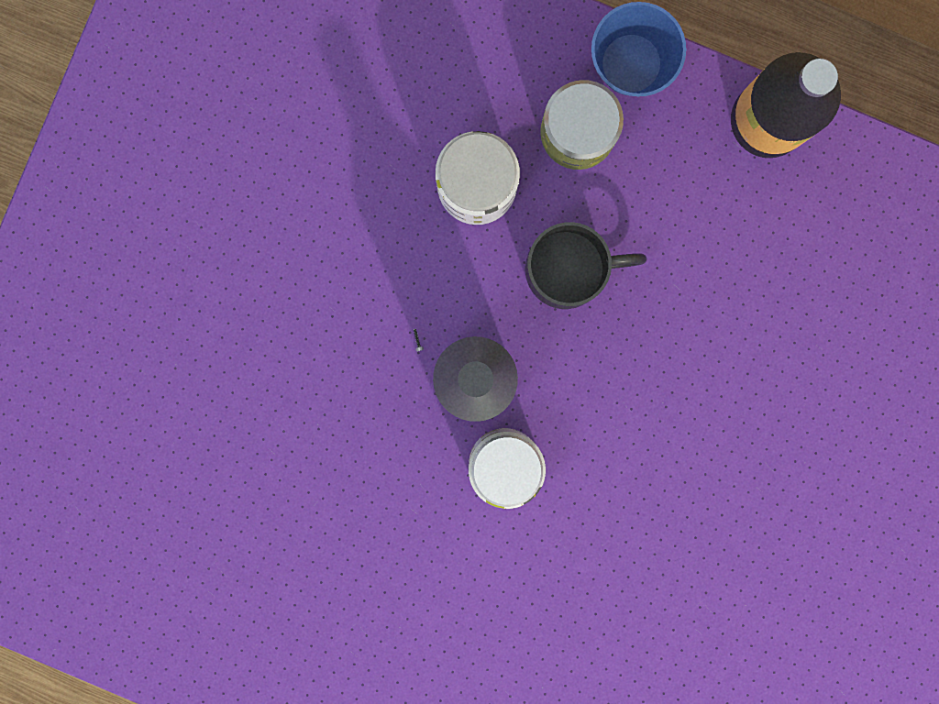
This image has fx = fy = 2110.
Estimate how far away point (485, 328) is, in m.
2.073
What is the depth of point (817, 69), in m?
1.773
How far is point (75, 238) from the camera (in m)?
2.074
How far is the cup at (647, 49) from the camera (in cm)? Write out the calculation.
True size ~ 8.9 cm
Edge pixels: (591, 49), (685, 49)
Apparent size = 685 - 591 = 94 px
Depth = focal length * true size / apparent size = 2110 * 8.9 / 94 = 199.8 cm
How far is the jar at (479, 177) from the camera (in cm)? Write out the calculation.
True size ~ 7.5 cm
Edge pixels: (436, 177), (518, 177)
Apparent size = 518 - 436 = 82 px
Depth = focal length * true size / apparent size = 2110 * 7.5 / 82 = 193.0 cm
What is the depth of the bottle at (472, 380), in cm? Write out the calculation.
True size ~ 7.4 cm
Edge pixels: (445, 408), (504, 349)
Apparent size = sqrt((504 - 445)**2 + (408 - 349)**2) = 83 px
Depth = focal length * true size / apparent size = 2110 * 7.4 / 83 = 188.1 cm
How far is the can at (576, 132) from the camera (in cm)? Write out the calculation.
True size ~ 8.8 cm
Edge pixels: (561, 164), (601, 84)
Apparent size = sqrt((601 - 561)**2 + (164 - 84)**2) = 89 px
Depth = focal length * true size / apparent size = 2110 * 8.8 / 89 = 208.6 cm
